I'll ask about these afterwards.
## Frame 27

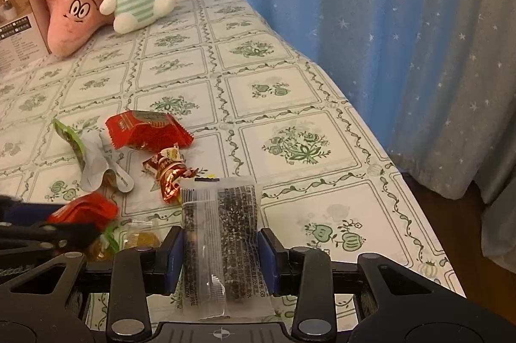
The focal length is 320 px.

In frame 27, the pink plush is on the left.
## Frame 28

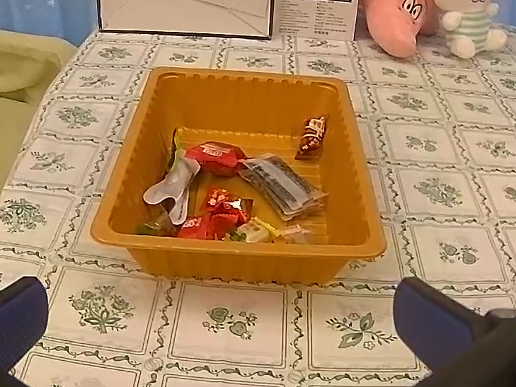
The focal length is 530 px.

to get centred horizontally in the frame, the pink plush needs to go left.
